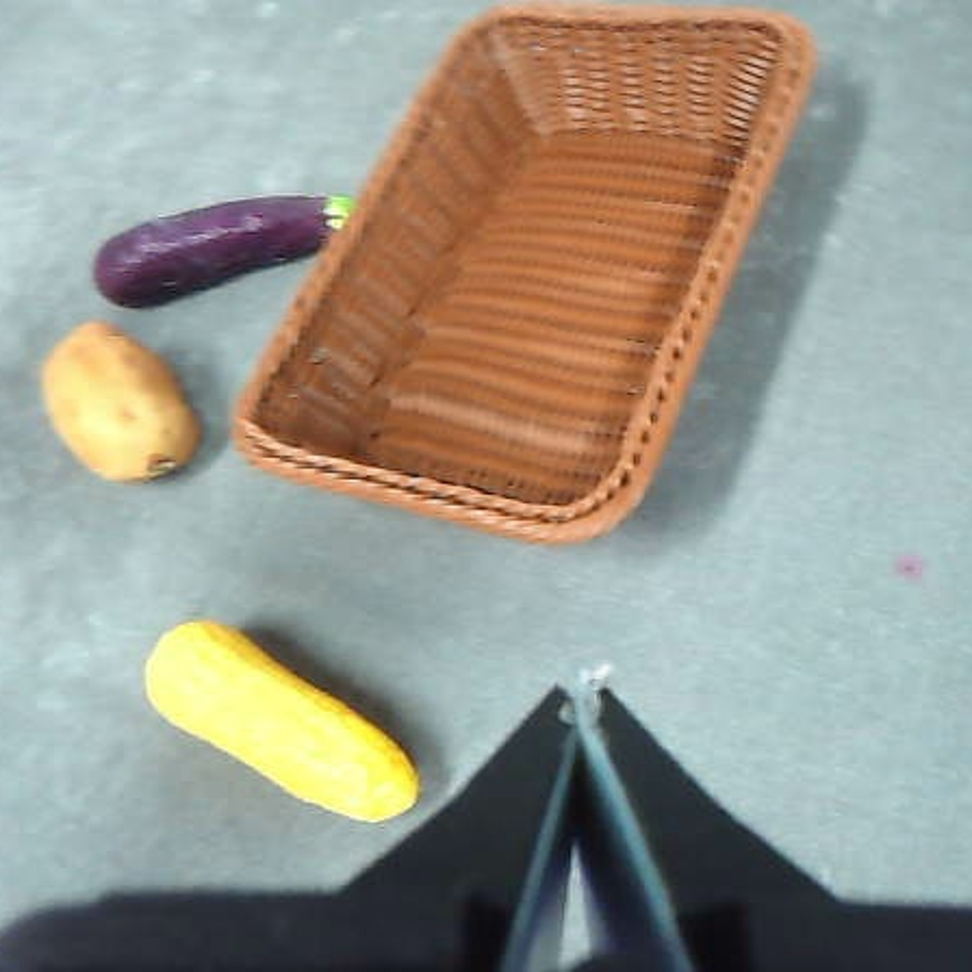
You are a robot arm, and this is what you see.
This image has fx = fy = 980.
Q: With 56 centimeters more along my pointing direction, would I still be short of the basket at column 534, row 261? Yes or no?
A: No.
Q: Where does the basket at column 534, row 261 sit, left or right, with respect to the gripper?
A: Left, no doubt.
